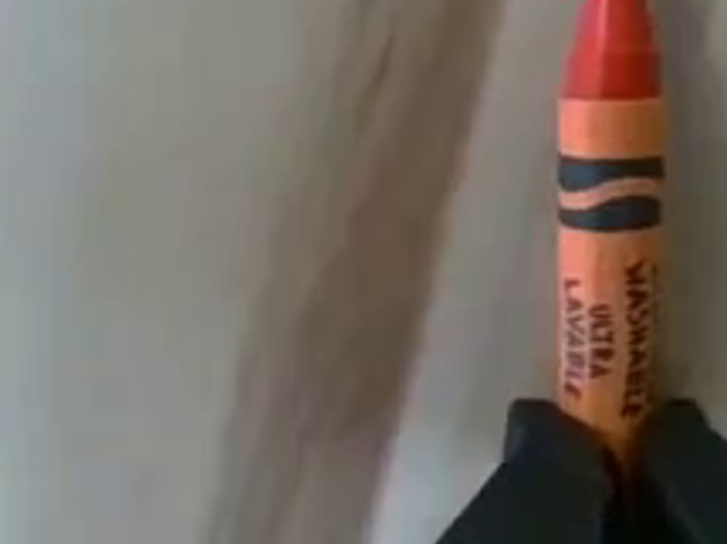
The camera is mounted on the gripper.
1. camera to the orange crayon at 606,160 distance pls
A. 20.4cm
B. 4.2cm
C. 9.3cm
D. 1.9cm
C
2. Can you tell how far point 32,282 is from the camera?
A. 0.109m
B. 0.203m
A
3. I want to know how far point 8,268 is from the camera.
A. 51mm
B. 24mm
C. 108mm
C
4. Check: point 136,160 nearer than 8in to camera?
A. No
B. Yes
B
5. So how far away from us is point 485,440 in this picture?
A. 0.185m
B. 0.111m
B
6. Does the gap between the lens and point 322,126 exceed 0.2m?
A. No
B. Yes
A
